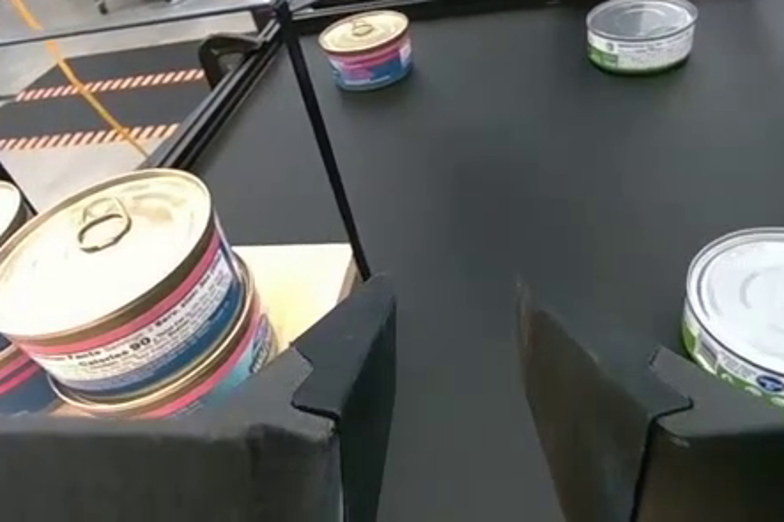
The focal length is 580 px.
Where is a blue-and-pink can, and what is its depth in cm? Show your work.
Location: (365, 43)
Endpoints: (329, 61), (410, 41)
Span in the image = √((410 - 329)² + (61 - 41)²) = 83 px
Actual span ≈ 7.8 cm
Distance from the camera = focal length · actual span / span in the image = 580 · 7.8 / 83 = 54.5 cm
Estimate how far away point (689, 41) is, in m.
0.47
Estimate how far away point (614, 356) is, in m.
0.07
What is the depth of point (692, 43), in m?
0.47
